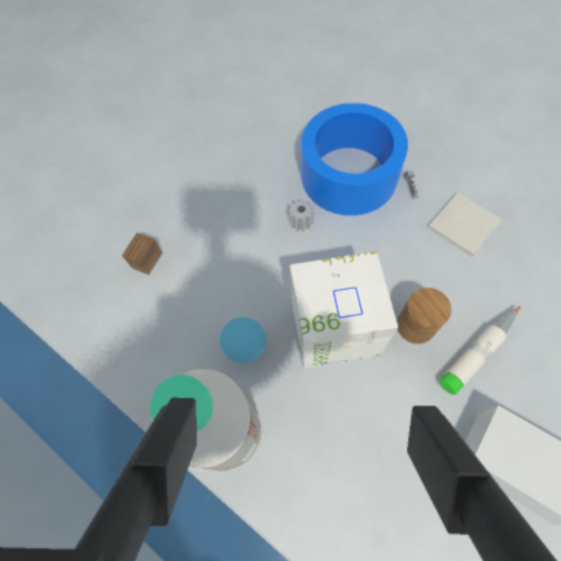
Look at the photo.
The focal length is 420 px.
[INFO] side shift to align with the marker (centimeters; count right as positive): 15.6
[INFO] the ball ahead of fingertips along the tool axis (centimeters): 20.0
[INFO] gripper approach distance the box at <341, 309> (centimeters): 17.3
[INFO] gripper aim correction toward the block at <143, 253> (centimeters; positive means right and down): [-13.8, -2.8]
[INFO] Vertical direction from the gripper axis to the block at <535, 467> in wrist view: down
